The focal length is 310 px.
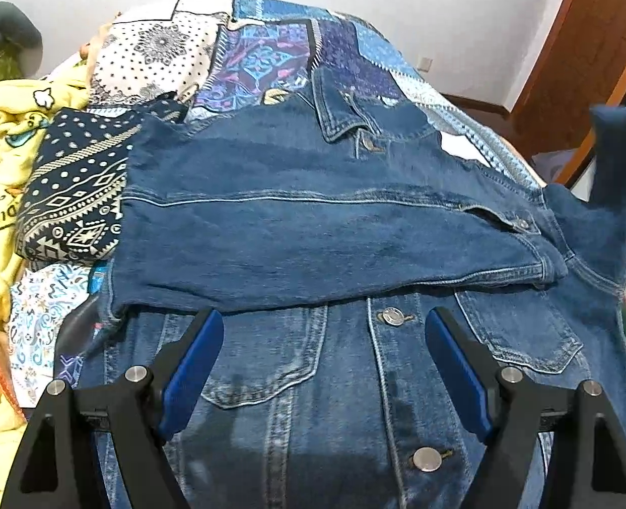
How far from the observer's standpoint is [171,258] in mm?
218

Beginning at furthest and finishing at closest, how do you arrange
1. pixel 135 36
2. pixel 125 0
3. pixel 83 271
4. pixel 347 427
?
pixel 125 0 > pixel 135 36 > pixel 83 271 > pixel 347 427

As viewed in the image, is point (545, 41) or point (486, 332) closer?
point (486, 332)

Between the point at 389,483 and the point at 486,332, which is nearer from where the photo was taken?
the point at 389,483

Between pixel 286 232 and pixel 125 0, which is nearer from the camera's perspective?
pixel 286 232

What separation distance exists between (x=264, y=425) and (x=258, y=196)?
181 millimetres

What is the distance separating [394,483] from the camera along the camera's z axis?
0.394 feet

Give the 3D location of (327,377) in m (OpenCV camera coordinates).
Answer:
(0.008, 0.071, 0.169)

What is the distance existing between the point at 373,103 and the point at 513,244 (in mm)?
246

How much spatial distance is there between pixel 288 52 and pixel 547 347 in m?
0.562

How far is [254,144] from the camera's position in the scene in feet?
0.969

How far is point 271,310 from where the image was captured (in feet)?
0.669

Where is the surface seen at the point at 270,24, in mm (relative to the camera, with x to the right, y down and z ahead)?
(-94, -468, 503)

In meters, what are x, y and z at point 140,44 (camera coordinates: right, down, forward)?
(-0.313, -0.363, 0.389)

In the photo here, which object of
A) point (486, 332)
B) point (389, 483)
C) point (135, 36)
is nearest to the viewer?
point (389, 483)

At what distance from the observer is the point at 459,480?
11.4cm

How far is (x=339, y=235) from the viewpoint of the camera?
24.1 cm

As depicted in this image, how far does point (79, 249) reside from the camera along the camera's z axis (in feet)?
0.784

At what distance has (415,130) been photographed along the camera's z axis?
13.98 inches

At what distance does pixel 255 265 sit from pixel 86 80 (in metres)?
0.463

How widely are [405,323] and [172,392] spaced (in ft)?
0.534

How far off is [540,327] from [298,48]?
552 millimetres

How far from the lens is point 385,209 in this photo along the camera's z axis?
267 mm
